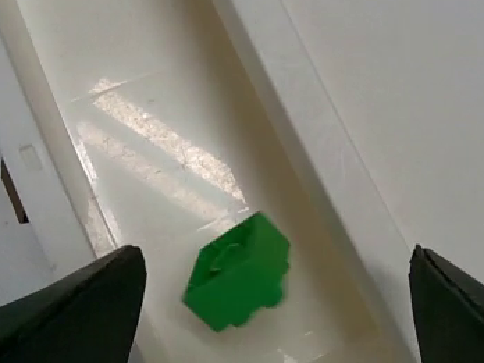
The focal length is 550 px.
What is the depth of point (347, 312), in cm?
25.2
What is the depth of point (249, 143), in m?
0.255
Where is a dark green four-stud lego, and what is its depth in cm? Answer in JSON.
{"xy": [241, 267], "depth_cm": 21.4}
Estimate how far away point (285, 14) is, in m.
0.176
